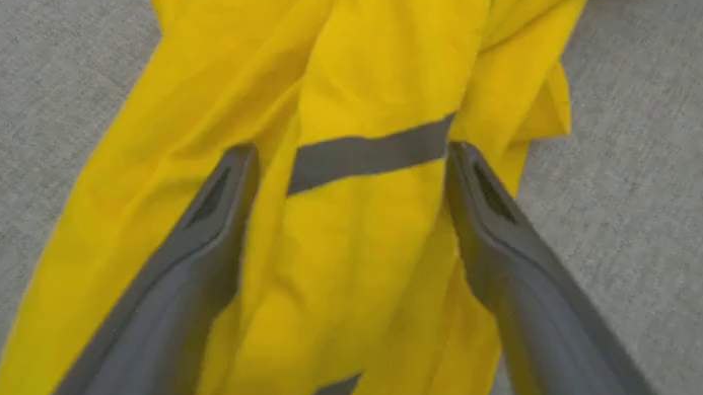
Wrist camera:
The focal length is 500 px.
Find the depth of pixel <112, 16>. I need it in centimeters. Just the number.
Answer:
11.9
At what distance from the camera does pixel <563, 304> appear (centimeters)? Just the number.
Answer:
7.1
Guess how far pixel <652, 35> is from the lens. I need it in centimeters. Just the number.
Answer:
13.3
